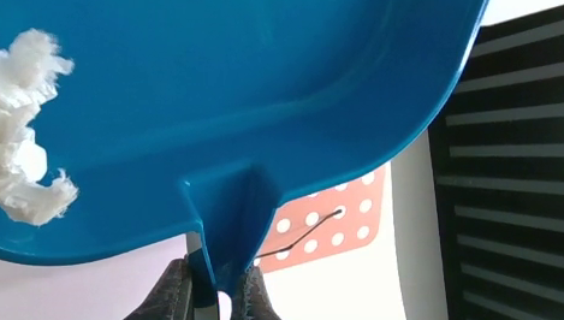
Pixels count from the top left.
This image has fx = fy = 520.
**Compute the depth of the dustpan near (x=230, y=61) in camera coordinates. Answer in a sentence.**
The range from the camera to the dustpan near (x=230, y=61) is 12.4 cm.

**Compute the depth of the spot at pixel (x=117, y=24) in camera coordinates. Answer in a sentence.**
Looking through the camera, the spot at pixel (x=117, y=24) is about 11.0 cm away.

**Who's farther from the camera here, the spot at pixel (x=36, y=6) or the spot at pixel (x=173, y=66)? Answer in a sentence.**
Of the spot at pixel (x=36, y=6) and the spot at pixel (x=173, y=66), the more distant from the viewpoint is the spot at pixel (x=173, y=66).

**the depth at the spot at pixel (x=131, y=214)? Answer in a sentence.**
From the viewpoint of this photo, the spot at pixel (x=131, y=214) is 10.6 cm away.

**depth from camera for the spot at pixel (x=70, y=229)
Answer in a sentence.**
Seen from the camera, the spot at pixel (x=70, y=229) lies at a depth of 10.1 cm.

